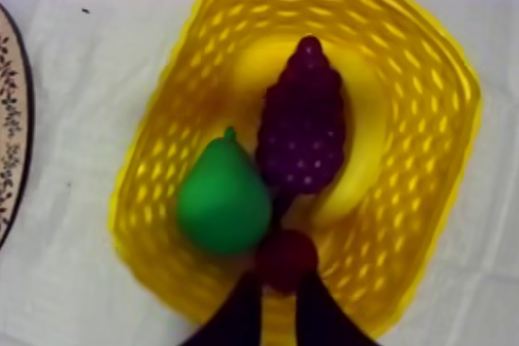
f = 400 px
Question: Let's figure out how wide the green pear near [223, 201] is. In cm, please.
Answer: 6.0

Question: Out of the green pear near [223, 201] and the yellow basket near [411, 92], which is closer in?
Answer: green pear

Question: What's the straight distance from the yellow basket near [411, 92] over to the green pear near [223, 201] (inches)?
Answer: 6.1

